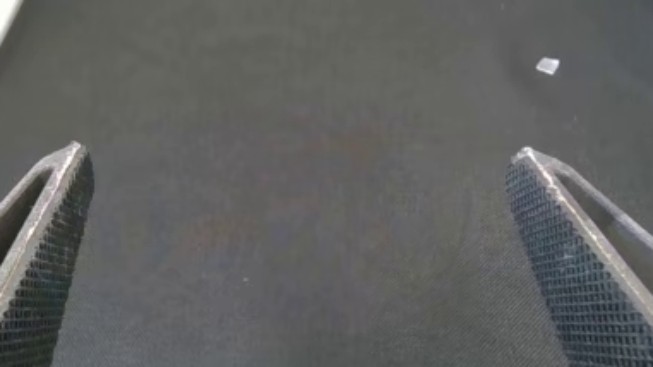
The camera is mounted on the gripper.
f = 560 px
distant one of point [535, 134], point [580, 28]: Point [580, 28].
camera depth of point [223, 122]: 0.434 meters.
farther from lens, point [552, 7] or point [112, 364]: Point [552, 7].
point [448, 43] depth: 0.507 meters.
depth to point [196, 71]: 0.476 meters.
